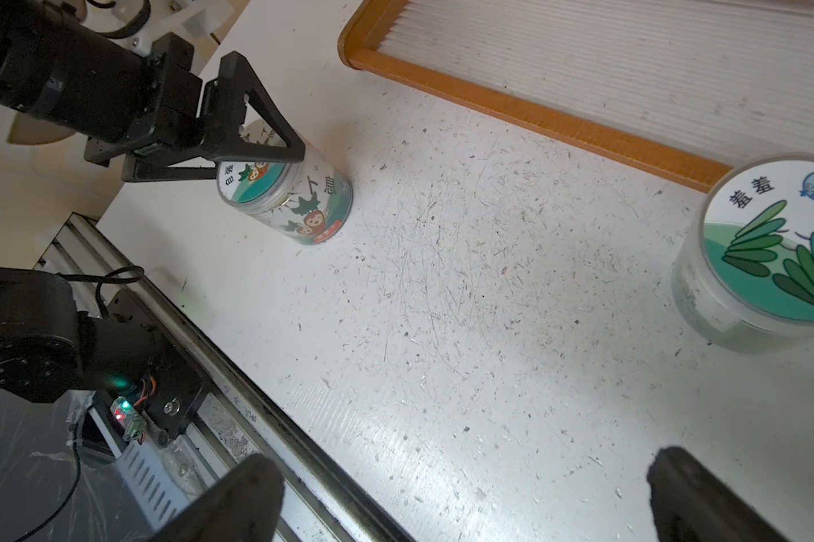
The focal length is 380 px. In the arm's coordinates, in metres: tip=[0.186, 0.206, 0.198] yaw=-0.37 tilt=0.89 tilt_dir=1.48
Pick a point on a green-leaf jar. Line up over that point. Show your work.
Green-leaf jar: at (800, 244)
Going straight down, the gripper lands at: (549, 444)
Error right in the picture ~ 0.131 m
Error up in the picture ~ 0.085 m
Picture right, in the arm's axes = (cos(yaw), sin(yaw)) = (cos(-0.37), sin(-0.37)) = (0.932, -0.362)
Picture up, in the arm's axes = (-sin(yaw), cos(yaw)) = (0.362, 0.932)
Move = error right * picture right + error up * picture up = 0.131 * (0.932, -0.362) + 0.085 * (0.362, 0.932) = (0.153, 0.032) m
Goal = tip + move = (0.186, 0.206) + (0.153, 0.032) = (0.339, 0.238) m
Distance to move = sqrt(0.153**2 + 0.032**2) = 0.156 m
Lined up already (within 0.02 m)? 0.156 >= 0.02, so no
